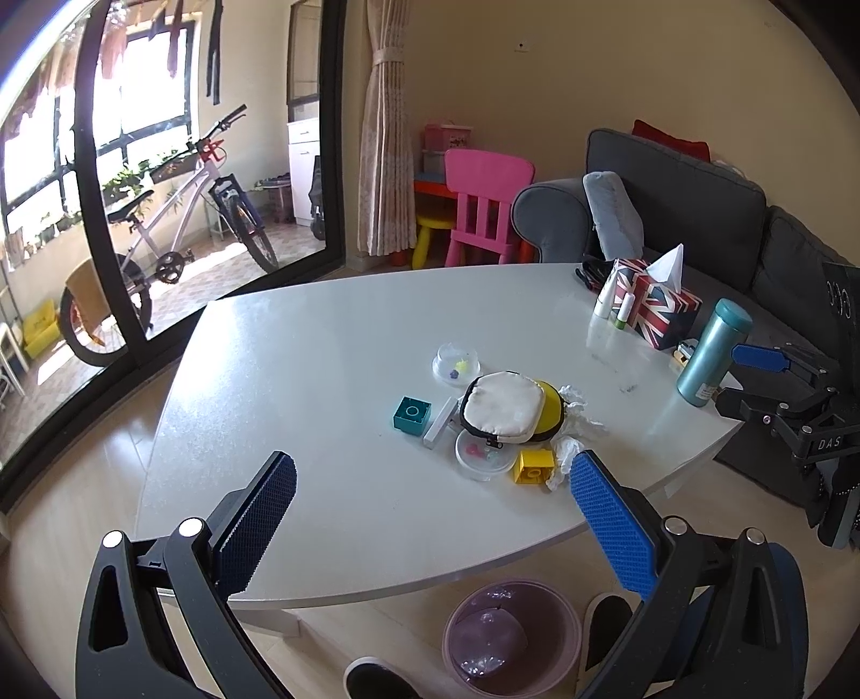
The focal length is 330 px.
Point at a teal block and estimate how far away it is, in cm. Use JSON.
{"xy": [411, 414], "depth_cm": 34.9}
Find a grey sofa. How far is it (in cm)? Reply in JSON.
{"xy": [699, 215], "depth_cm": 84.2}
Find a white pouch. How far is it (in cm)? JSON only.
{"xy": [503, 406], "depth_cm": 32.3}
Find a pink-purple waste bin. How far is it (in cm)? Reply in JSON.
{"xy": [511, 637], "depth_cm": 47.7}
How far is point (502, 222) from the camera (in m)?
1.209
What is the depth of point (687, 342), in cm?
46.5
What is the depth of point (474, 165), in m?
1.113
